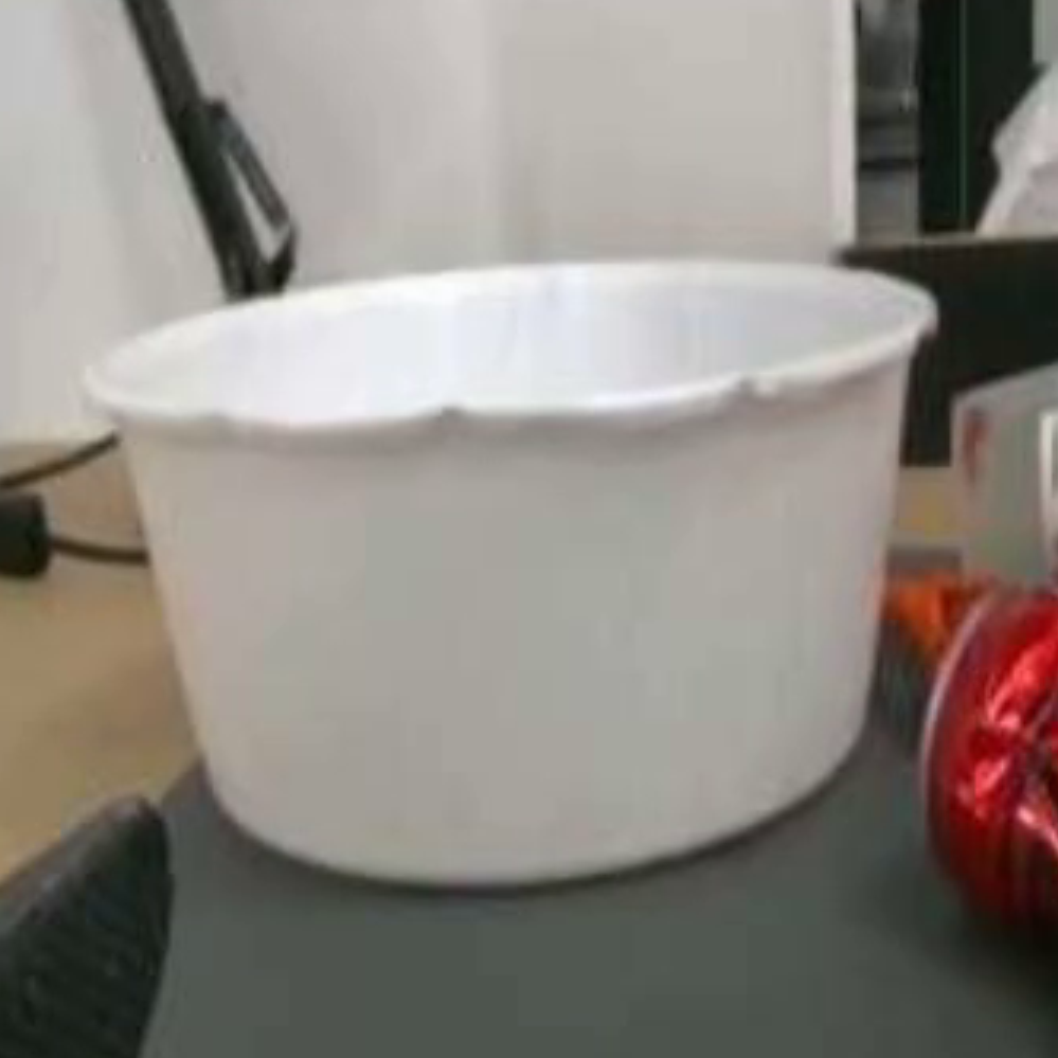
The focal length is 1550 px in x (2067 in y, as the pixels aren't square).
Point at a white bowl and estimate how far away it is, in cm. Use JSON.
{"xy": [516, 544], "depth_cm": 33.1}
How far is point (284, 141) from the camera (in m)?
0.825
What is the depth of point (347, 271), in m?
0.838
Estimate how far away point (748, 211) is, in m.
0.776
